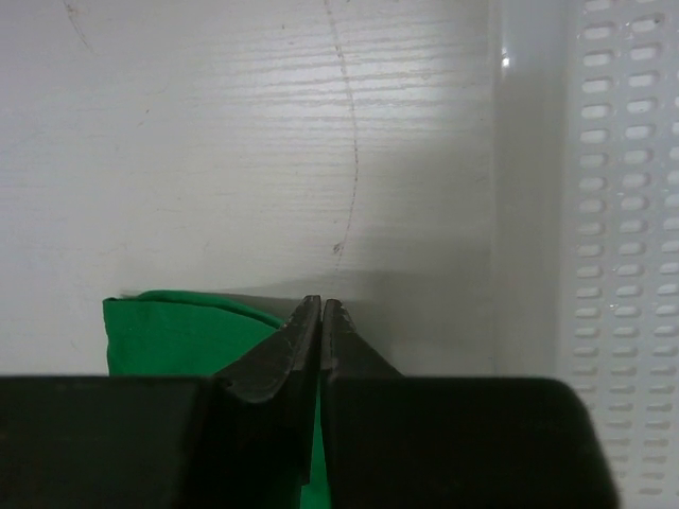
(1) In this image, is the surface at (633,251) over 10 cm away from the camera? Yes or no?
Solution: Yes
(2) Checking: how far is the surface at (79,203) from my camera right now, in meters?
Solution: 0.218 m
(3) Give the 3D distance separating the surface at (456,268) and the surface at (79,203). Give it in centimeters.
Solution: 19.7 cm
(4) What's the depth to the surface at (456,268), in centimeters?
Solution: 19.2 cm
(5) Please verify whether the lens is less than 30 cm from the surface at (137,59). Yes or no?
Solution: Yes
